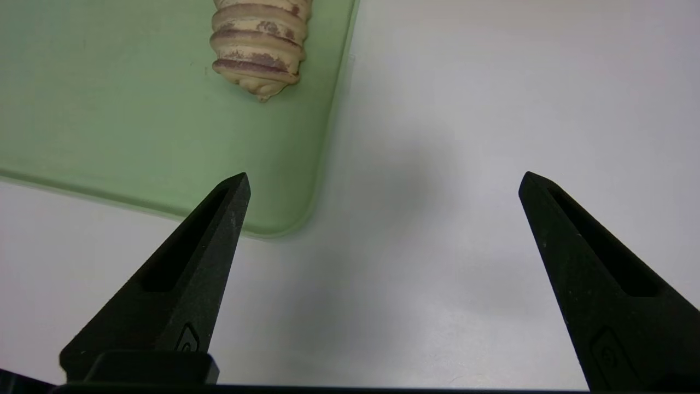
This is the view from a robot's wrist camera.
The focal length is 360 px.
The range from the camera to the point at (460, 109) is 246 millimeters.
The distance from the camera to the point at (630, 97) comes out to 233 millimeters.
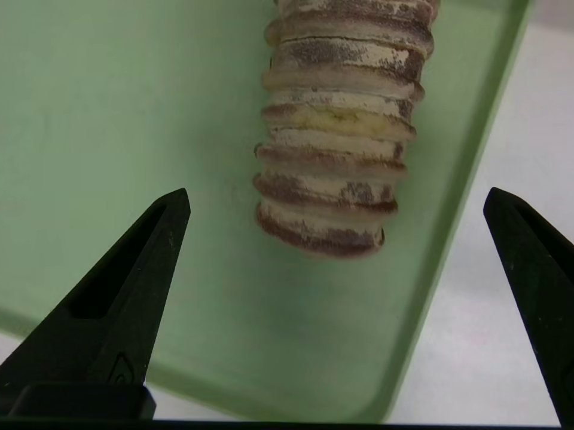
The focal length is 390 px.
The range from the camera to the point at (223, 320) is 211 millimeters.
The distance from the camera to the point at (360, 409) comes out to 203 millimeters.
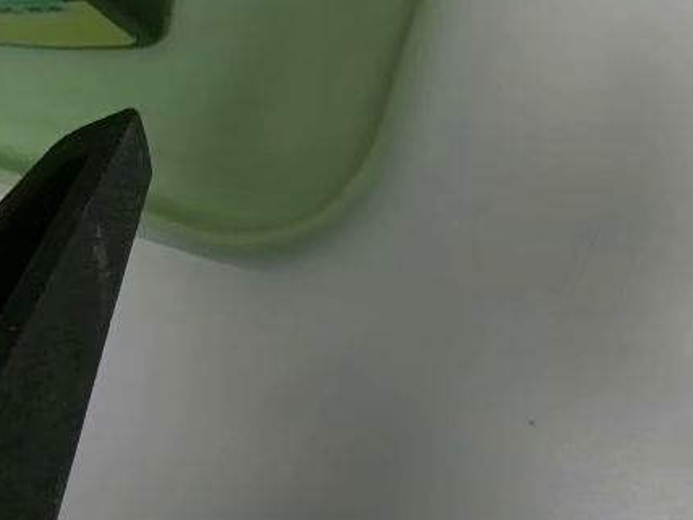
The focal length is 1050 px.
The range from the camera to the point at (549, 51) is 242 millimeters.
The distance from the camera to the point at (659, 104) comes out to 236 millimeters.
